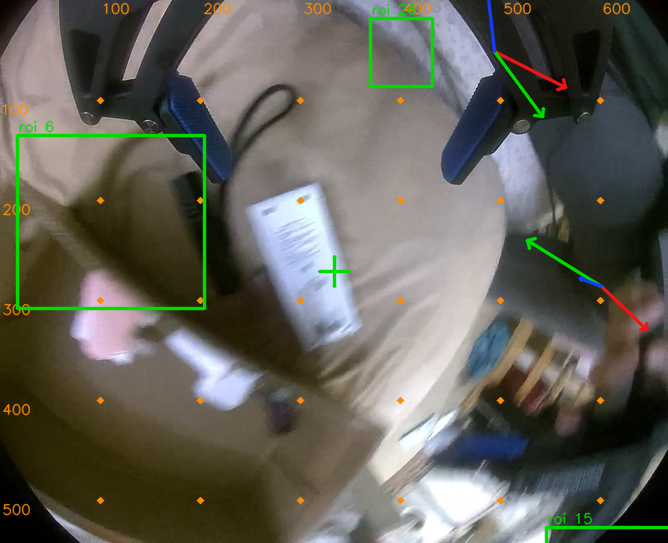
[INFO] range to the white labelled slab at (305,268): 182 millimetres
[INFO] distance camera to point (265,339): 192 millimetres
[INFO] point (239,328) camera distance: 181 millimetres
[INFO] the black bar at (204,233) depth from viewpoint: 150 millimetres
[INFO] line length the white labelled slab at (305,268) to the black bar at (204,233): 75 millimetres
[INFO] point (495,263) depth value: 274 millimetres
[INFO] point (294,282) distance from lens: 182 millimetres
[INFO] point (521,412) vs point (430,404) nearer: point (521,412)
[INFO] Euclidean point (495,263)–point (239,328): 292 millimetres
